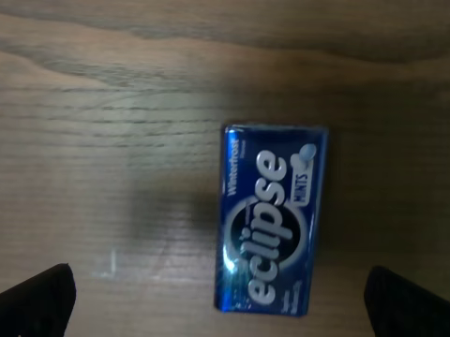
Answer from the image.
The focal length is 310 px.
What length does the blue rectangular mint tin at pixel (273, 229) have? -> 7.6 cm
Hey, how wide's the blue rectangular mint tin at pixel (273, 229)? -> 3.7 cm
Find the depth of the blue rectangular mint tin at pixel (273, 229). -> 11.9 cm
